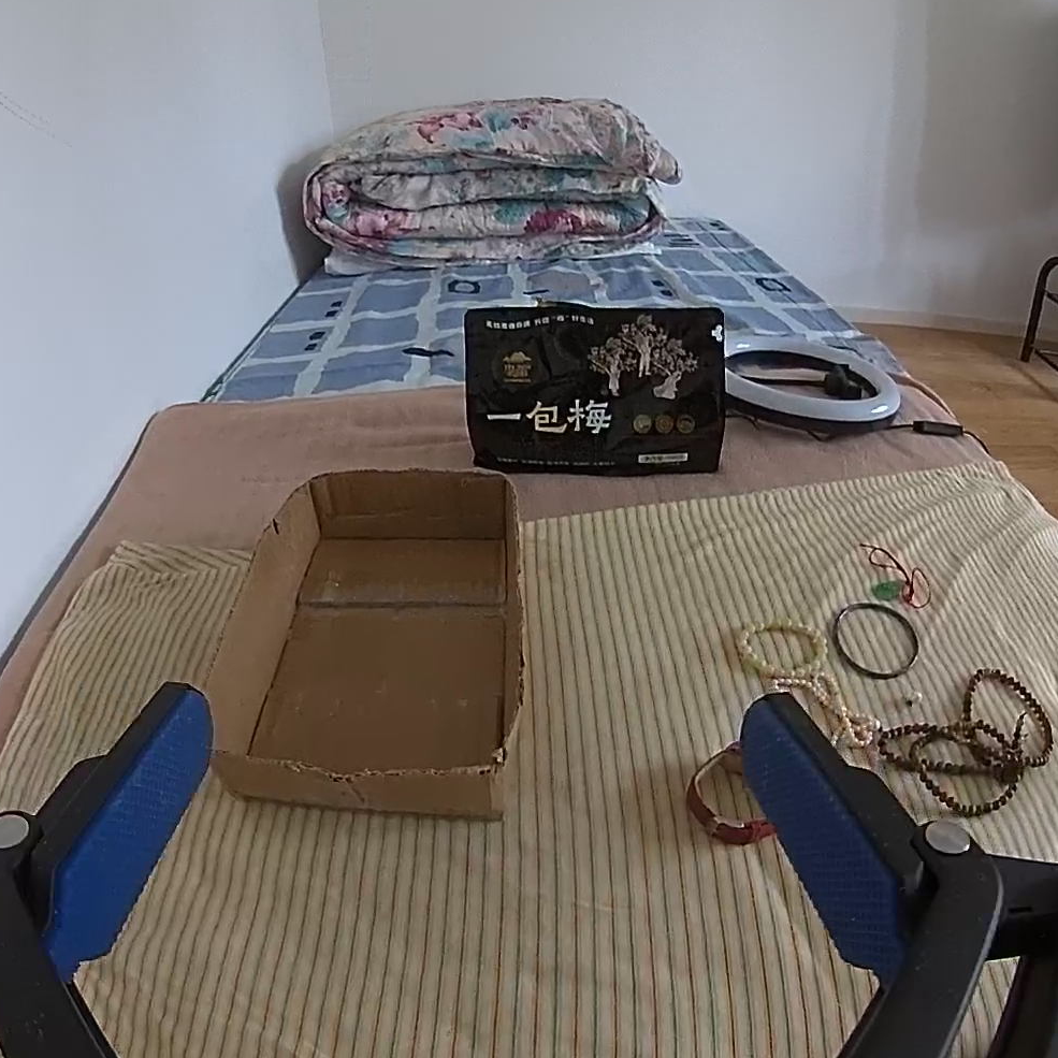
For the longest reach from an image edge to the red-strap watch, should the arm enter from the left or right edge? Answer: Left.
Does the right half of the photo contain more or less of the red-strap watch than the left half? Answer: More.
